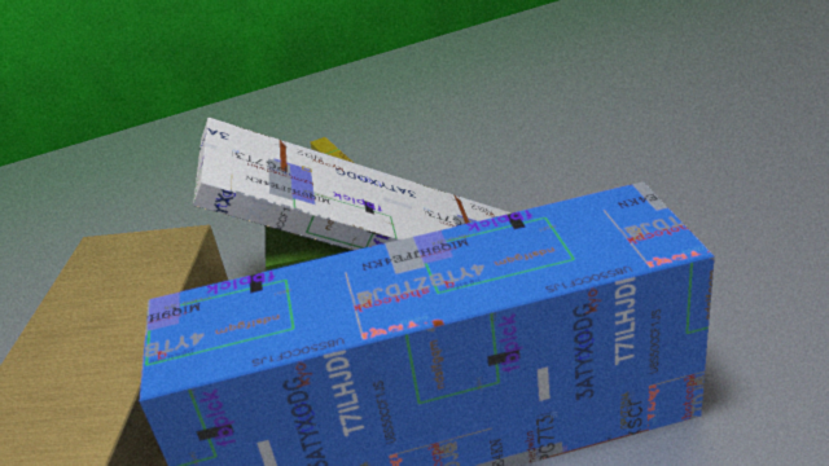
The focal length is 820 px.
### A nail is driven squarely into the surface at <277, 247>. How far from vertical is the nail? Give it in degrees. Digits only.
0

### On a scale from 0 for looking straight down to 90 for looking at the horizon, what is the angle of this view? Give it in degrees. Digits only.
56

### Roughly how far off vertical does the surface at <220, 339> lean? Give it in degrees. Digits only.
90

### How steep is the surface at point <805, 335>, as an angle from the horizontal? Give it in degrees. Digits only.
0

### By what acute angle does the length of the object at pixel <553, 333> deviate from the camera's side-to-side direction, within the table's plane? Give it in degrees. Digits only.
13

